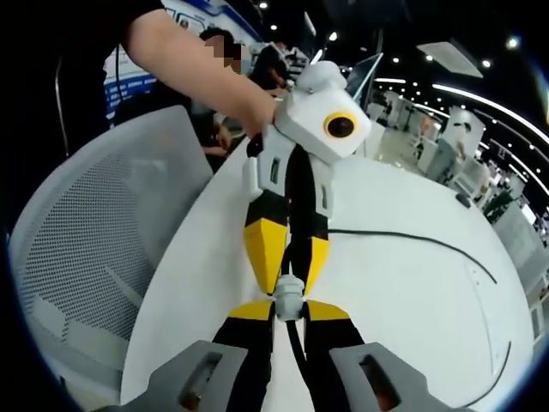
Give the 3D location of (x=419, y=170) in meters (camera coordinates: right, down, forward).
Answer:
(3.121, -0.962, 3.139)

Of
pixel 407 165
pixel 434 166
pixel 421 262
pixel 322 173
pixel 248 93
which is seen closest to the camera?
pixel 322 173

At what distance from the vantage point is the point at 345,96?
115mm

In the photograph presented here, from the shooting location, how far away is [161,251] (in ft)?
0.717

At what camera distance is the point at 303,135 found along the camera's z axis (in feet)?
0.475

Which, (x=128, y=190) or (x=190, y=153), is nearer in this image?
(x=128, y=190)

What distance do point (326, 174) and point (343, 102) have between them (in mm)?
76

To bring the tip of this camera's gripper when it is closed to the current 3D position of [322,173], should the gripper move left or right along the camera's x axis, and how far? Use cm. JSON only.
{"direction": "right", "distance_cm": 3.7}

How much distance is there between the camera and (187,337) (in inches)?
5.11

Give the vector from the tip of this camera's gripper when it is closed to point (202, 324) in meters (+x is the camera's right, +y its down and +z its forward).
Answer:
(-0.083, 0.050, 0.020)

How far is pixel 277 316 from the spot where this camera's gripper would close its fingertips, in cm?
2.6

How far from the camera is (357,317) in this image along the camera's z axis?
170 millimetres

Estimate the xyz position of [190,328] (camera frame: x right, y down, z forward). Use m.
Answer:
(-0.090, 0.115, 0.139)

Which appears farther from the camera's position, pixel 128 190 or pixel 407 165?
pixel 407 165

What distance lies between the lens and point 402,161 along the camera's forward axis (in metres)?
3.246

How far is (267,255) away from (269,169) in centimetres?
6.2

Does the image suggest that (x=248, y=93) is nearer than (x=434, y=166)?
Yes

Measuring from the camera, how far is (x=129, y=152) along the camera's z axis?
0.182 meters

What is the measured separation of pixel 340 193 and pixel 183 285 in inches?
12.88

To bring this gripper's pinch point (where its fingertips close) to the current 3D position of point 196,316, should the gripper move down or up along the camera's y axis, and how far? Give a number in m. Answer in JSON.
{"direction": "down", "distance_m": 0.044}

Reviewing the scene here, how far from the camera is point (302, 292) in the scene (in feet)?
0.400

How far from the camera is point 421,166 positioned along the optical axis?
3086mm

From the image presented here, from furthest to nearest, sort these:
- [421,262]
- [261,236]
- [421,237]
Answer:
[421,237] → [421,262] → [261,236]

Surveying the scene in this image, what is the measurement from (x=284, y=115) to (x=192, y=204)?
9.47 inches

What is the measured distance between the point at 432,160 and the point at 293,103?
164.70 inches

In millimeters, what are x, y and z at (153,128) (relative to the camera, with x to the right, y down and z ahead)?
(-209, -138, 218)

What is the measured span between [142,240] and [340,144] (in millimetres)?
264
